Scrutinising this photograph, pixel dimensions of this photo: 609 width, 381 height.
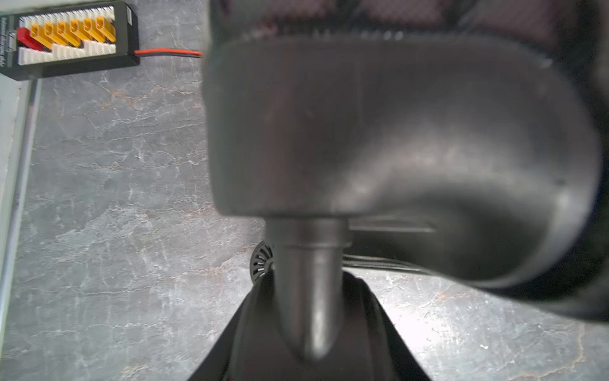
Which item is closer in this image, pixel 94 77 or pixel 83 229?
pixel 83 229

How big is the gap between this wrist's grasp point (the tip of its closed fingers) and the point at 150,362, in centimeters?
22.9

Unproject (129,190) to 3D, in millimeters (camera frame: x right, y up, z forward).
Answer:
(-196, -4, 236)

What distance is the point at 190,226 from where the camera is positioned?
233 mm

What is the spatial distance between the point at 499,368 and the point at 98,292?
0.434 m

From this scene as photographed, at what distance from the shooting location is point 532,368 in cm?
23.3

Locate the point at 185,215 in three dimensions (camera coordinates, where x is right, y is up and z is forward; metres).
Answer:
(-0.133, -0.030, 0.235)

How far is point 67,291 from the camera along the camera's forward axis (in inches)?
8.64

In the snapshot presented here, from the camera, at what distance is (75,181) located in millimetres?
234

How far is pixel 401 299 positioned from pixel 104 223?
33.2cm

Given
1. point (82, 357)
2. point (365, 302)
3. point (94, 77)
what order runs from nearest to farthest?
point (365, 302)
point (82, 357)
point (94, 77)

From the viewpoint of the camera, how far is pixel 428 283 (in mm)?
238

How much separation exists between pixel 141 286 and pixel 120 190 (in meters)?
0.100

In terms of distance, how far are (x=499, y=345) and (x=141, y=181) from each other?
430 millimetres

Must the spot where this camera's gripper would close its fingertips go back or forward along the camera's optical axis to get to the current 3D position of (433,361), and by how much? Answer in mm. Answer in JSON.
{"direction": "forward", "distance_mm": 133}

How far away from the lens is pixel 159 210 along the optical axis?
0.234m

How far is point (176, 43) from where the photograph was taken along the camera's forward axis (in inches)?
10.27

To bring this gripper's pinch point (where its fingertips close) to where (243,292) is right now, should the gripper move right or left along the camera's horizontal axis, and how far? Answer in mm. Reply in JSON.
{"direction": "left", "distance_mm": 67}

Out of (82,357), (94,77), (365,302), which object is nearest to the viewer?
(365,302)

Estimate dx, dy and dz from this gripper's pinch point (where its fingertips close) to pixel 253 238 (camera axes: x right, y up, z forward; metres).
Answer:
(-0.058, -0.003, 0.140)

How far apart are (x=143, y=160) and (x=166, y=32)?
0.497 feet

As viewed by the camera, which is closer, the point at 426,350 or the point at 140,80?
the point at 426,350

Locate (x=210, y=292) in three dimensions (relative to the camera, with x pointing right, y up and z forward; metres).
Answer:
(-0.101, -0.106, 0.225)

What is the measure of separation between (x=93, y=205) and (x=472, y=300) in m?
0.431

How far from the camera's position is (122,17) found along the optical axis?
0.801 feet

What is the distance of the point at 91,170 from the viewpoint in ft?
0.777

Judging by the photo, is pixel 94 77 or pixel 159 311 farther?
pixel 94 77
